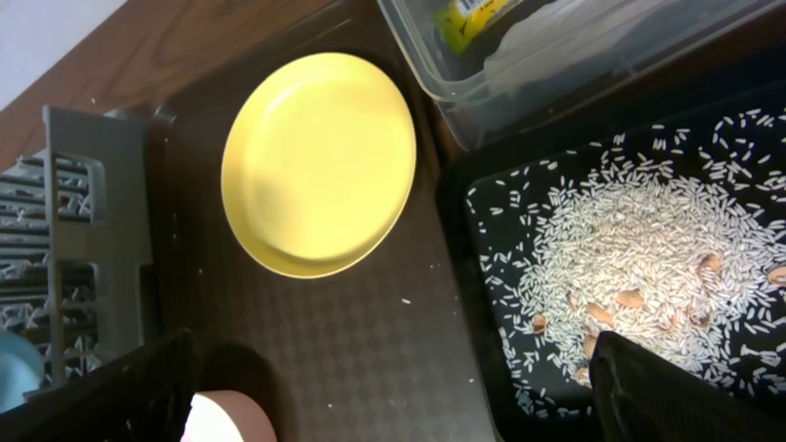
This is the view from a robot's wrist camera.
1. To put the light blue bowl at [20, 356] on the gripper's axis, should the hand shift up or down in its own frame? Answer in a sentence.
For pointing at the light blue bowl at [20, 356], the required vertical shift in the gripper's frame is down.
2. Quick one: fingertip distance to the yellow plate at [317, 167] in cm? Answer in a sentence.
The distance from the fingertips to the yellow plate at [317, 167] is 26.1 cm.
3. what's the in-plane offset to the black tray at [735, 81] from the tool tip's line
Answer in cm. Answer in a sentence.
Pointing the fingers straight at the black tray at [735, 81] calls for a shift of 20.0 cm to the right and 4.9 cm up.
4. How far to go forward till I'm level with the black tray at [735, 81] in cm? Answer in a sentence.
The forward distance from the fingertips along the approach axis to the black tray at [735, 81] is 17.2 cm.
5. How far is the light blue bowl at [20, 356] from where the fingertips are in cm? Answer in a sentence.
Right now, the light blue bowl at [20, 356] is 39.3 cm from the gripper tips.
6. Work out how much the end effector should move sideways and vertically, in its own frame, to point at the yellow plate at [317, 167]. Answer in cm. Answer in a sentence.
The alignment correction needed for the yellow plate at [317, 167] in the gripper's own frame is 6.2 cm to the left and 2.9 cm down.
